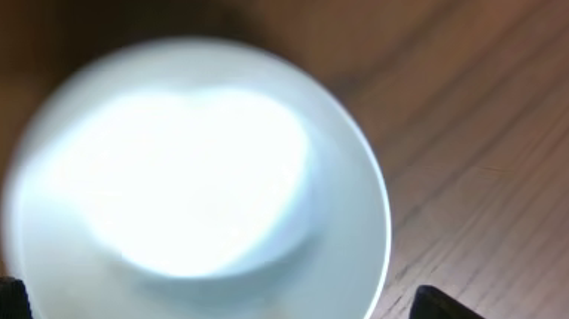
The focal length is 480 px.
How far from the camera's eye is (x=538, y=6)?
19.1cm

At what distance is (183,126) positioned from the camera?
18.6 cm

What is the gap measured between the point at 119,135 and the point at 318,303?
0.321 ft

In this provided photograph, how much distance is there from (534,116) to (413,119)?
0.045 meters

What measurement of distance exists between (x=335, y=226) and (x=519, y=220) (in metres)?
0.074

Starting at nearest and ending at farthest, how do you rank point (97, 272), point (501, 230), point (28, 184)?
point (28, 184)
point (97, 272)
point (501, 230)

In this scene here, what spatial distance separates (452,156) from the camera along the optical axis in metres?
0.198

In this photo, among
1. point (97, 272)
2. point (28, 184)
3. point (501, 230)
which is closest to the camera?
point (28, 184)

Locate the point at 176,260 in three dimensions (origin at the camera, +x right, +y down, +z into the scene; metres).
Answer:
(-0.045, 0.042, 0.196)

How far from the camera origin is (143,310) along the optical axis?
183 millimetres

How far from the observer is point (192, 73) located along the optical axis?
0.167 meters

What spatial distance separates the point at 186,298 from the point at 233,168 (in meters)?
0.056

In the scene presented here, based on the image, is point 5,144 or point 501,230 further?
point 501,230

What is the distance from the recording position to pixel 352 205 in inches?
7.09

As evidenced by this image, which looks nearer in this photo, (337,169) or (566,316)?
(337,169)

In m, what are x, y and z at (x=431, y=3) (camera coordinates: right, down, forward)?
(0.054, -0.058, 0.188)

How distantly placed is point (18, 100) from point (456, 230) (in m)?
0.183

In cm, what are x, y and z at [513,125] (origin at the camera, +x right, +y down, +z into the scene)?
(8.6, -1.3, 19.7)

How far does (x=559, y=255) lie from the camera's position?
0.207m

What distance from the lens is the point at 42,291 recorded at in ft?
0.495

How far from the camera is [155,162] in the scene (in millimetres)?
188

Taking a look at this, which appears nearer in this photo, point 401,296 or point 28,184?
point 28,184

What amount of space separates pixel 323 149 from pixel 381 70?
0.123 feet
